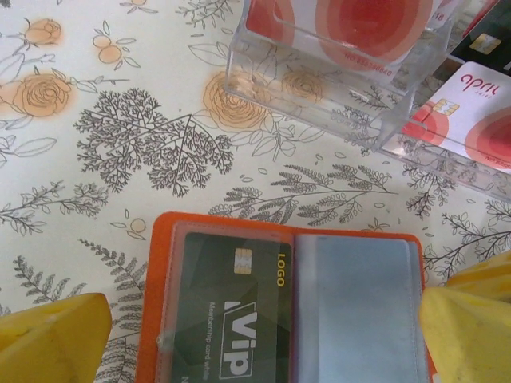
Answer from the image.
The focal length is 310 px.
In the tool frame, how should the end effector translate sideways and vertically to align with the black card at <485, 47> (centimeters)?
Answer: 11.3 cm to the right, 7.0 cm up
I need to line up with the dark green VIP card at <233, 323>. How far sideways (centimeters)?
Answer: 1.2 cm to the left
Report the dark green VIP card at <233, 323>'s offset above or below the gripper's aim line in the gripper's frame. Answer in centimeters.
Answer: 3.6 cm down
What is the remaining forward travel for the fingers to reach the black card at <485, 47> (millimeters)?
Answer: 104 mm
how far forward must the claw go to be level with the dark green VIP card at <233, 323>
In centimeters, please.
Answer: 2.5 cm
